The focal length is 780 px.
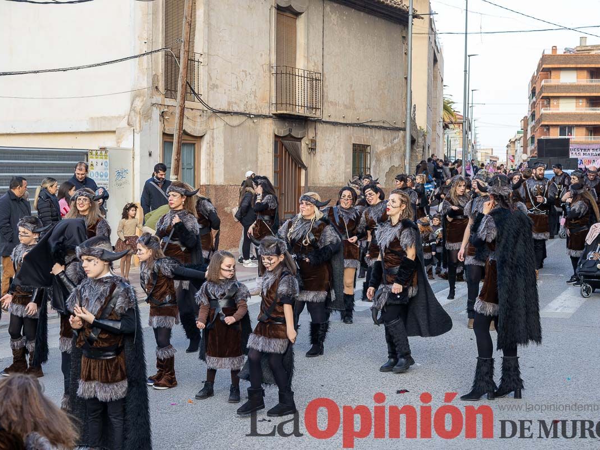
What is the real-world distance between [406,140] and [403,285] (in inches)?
751

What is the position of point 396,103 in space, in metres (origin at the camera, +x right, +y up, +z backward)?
(3.71, 4.67, -29.76)

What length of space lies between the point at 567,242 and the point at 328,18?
13.1m

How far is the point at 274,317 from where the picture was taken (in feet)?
22.0

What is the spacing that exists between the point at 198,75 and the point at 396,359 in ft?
42.8

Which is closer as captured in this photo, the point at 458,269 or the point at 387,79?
the point at 458,269

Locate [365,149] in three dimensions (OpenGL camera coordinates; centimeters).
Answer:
(234, 266, -2753)

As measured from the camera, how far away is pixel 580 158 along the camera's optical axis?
128 feet

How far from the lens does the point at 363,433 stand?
20.7ft

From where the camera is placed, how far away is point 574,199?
14.3m

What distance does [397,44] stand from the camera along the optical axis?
29.4 metres

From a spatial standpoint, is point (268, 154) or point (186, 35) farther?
point (268, 154)

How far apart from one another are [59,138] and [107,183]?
2982mm

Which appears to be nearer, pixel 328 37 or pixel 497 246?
pixel 497 246

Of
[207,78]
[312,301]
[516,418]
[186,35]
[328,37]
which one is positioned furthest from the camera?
[328,37]

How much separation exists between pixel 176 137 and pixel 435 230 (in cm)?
571

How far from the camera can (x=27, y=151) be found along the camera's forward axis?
1621 centimetres

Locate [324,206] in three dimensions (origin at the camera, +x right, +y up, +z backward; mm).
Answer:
(289, 225, -9272)

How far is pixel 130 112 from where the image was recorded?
59.5 feet

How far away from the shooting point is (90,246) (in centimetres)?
544

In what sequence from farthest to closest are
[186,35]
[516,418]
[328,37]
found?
[328,37] > [186,35] > [516,418]

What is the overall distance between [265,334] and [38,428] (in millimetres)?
3835

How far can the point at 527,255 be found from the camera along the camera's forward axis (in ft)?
23.2
